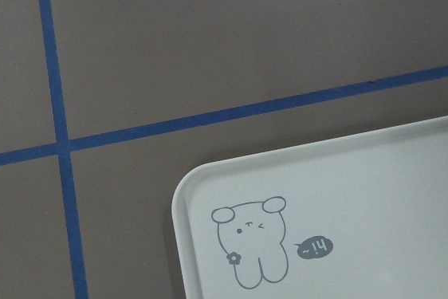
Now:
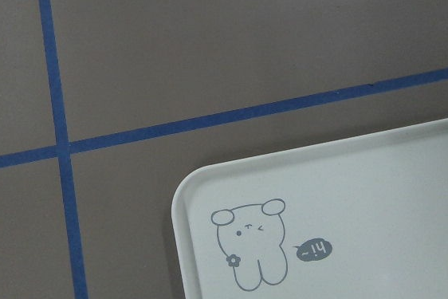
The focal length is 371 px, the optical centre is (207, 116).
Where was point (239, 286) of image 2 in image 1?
[240, 284]
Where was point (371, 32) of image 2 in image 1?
[371, 29]
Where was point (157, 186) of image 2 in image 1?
[157, 184]
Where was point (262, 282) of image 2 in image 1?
[263, 280]
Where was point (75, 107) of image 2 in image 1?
[75, 105]
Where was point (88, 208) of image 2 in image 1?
[88, 206]
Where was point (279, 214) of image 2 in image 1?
[279, 212]
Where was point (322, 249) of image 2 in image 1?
[323, 246]
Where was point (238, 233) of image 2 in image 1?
[239, 230]
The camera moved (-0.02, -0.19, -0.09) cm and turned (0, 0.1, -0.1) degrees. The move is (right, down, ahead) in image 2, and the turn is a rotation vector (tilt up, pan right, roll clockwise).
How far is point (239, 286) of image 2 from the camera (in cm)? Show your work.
Same point in image 1: (240, 284)
Lens distortion: small
With the camera's turn undone = (240, 284) rotated by (0, -0.1, 0.1) degrees = (239, 284)
Disparity in y = 284 − 286 = -2 px, too small to triangulate
Depth ≈ 28.5 cm
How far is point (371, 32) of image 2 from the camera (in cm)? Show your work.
Same point in image 1: (371, 29)
Lens distortion: small
With the camera's turn undone = (371, 29) rotated by (0, -0.1, 0.1) degrees = (370, 29)
Disparity in y = 29 − 32 = -3 px, too small to triangulate
Depth ≈ 33.1 cm
